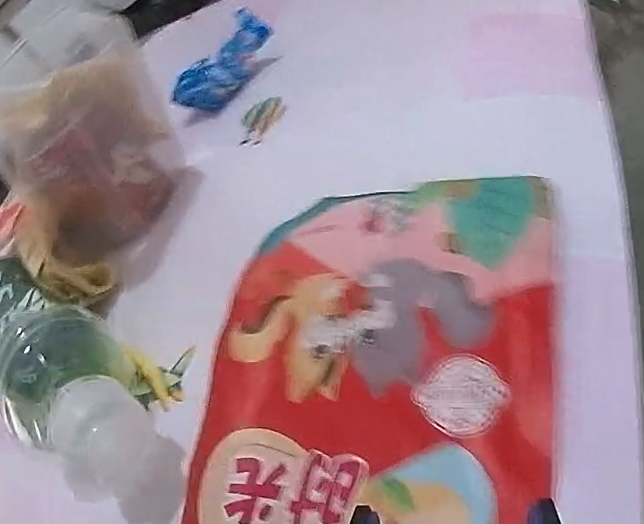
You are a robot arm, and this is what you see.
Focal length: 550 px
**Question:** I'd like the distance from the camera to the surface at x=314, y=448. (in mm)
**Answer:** 180 mm

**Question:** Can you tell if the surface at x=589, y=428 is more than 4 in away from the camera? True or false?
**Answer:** True

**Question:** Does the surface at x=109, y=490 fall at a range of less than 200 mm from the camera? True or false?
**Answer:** False

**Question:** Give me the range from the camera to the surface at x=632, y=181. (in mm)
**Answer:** 777 mm

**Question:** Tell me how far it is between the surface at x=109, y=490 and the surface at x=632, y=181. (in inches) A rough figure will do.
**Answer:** 33 in

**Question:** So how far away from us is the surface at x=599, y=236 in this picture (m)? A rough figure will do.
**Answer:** 0.19 m

